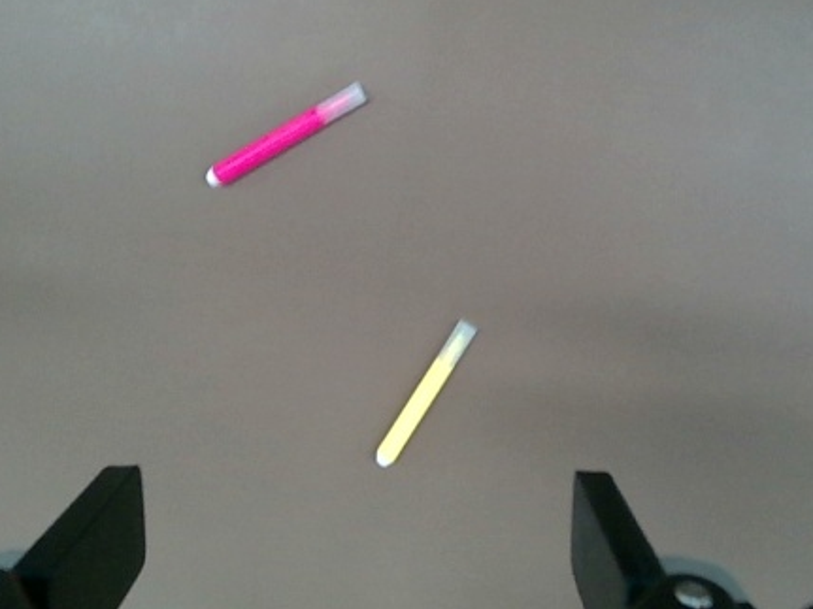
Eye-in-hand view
(1) Distance and direction, both horizontal and vertical, from the gripper's aim to the magenta-pink pen?
Solution: left by 71 millimetres, up by 84 millimetres
(2) How much approach distance remains between the fingertips and the magenta-pink pen?
Solution: 394 millimetres
